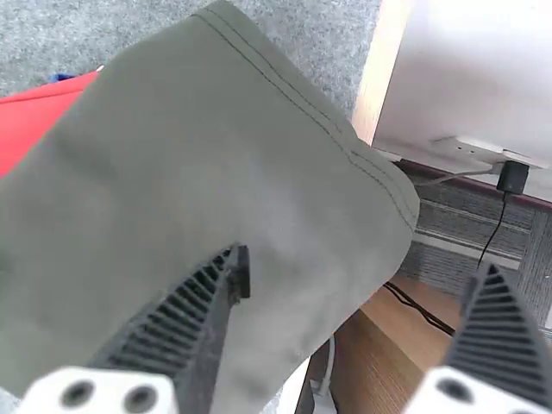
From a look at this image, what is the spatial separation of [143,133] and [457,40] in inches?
23.95

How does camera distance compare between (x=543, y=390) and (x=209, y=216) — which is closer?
(x=543, y=390)

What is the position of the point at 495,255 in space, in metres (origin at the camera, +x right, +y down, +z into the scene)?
(0.794, 0.190, 1.392)

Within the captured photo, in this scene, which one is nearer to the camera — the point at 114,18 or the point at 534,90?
the point at 114,18

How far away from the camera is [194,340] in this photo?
0.092 m

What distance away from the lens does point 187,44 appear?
7.90 inches

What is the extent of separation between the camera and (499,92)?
755mm

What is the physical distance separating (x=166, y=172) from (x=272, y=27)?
11.0 centimetres

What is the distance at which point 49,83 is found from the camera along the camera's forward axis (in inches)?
8.98

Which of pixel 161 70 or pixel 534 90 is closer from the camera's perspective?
pixel 161 70

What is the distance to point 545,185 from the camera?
1241 mm

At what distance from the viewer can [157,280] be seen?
0.654 feet

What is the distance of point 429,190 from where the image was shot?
1349 mm

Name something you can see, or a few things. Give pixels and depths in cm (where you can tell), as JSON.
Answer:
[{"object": "red shirt", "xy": [39, 116]}, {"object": "black cable", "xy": [493, 234]}, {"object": "olive-grey shirt", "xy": [197, 207], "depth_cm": 19.9}]

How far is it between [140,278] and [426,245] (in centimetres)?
131.5

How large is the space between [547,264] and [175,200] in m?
1.608

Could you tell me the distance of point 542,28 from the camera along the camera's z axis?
54.0cm

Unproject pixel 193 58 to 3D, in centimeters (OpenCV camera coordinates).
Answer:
(-4.0, -7.3, 20.1)
